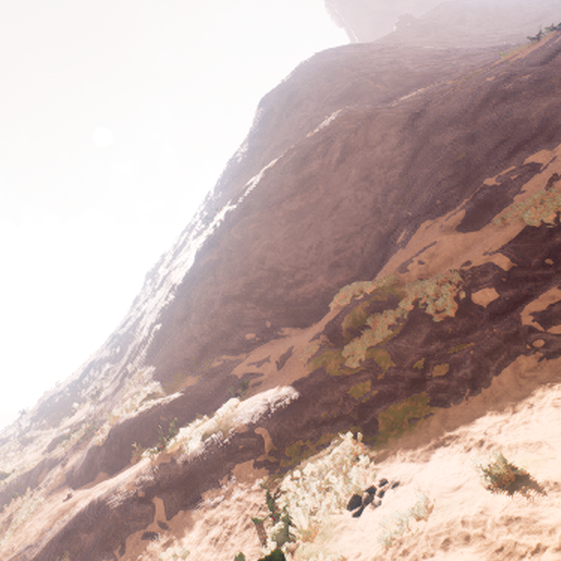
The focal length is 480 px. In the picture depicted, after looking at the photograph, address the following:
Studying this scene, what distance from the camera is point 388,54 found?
3616 centimetres

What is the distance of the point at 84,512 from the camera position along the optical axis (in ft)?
43.0

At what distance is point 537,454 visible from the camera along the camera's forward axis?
21.0ft

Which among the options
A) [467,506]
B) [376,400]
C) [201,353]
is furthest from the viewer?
[201,353]

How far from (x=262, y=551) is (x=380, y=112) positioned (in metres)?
17.2

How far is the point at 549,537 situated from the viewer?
495cm

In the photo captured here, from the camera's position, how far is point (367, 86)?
104 ft

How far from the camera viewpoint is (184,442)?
12703 millimetres

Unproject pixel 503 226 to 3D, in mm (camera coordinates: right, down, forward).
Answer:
(5021, -1323, 11633)

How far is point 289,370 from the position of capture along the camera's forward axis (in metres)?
13.0

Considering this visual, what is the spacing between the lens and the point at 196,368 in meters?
17.1

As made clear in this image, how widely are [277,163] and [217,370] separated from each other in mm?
11060

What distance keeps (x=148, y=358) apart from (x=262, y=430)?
10698 millimetres

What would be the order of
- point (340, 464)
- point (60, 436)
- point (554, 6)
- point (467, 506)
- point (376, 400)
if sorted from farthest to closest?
point (554, 6)
point (60, 436)
point (376, 400)
point (340, 464)
point (467, 506)

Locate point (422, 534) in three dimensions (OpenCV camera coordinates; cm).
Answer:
(153, 278, 616)

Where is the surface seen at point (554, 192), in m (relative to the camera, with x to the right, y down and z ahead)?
(5.52, -1.89, 10.41)

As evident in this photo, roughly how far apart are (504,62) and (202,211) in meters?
24.3

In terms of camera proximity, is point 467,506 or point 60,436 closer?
point 467,506

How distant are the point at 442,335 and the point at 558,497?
15.7 feet

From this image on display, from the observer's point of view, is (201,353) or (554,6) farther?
(554,6)

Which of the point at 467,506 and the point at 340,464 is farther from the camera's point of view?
the point at 340,464

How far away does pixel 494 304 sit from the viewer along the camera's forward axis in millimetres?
9753

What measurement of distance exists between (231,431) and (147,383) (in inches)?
297
